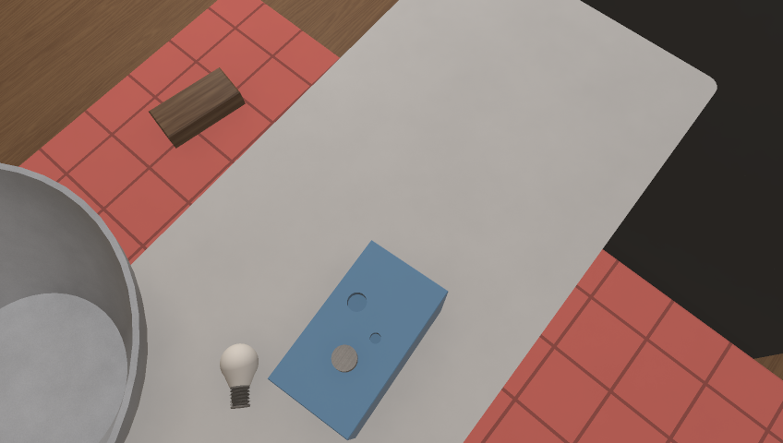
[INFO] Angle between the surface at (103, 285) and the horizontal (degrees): 59
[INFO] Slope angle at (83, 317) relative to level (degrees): 0
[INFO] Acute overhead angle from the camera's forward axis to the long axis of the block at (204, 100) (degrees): 53
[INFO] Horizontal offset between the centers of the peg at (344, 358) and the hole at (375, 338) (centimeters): 2
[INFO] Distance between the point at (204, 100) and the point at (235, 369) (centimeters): 22
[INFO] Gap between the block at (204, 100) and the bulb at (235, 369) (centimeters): 18
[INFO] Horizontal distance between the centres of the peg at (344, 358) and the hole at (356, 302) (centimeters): 4
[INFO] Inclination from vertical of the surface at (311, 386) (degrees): 90
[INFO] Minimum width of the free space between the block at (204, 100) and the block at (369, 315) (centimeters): 18
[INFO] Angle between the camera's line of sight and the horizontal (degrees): 70
